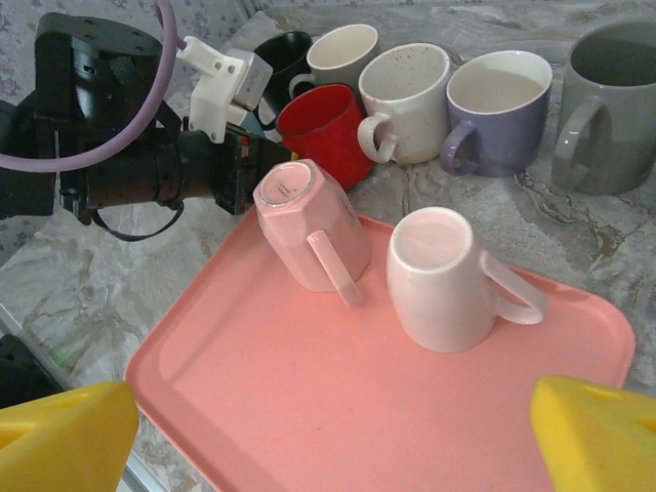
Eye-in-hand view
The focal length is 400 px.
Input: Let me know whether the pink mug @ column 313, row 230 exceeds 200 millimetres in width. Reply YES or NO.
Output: NO.
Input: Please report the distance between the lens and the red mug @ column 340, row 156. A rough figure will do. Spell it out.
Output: Four hundred eight millimetres.
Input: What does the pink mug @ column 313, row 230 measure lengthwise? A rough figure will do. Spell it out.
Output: One hundred thirty-one millimetres.
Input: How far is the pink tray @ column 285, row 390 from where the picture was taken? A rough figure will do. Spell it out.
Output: Three hundred forty-three millimetres.
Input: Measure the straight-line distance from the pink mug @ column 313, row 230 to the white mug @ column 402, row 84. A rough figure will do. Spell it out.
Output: Two hundred fifteen millimetres.
